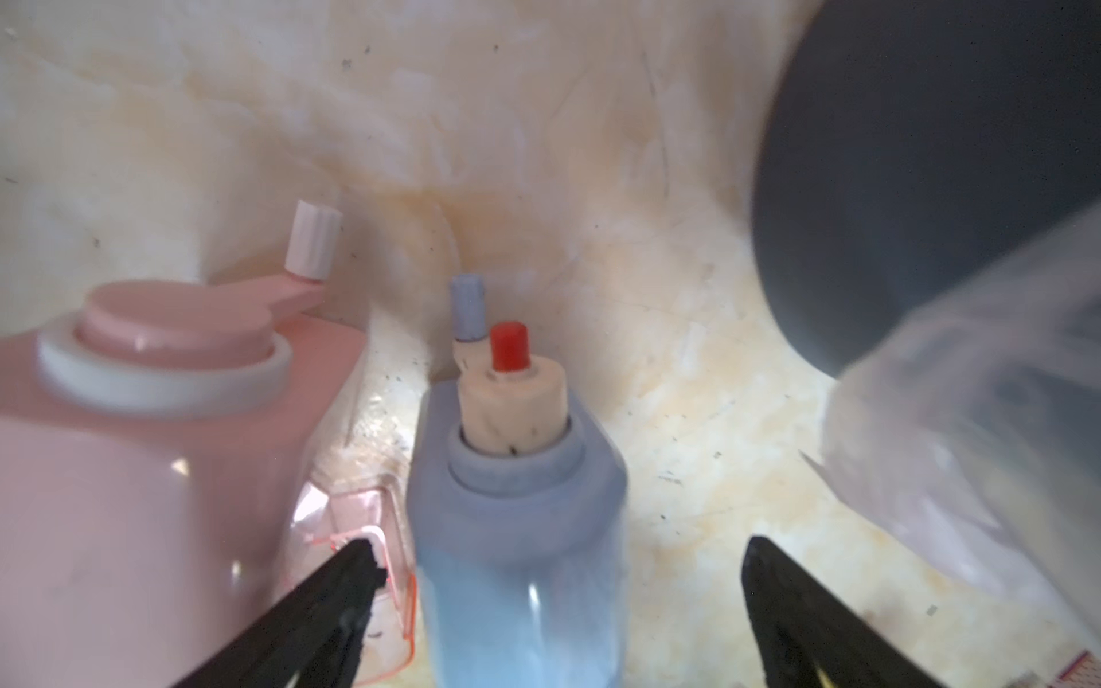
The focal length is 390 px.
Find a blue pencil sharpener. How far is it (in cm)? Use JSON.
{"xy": [512, 536], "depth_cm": 7.8}
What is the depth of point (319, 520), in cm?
15.5
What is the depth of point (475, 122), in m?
0.130
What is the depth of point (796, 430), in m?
0.211
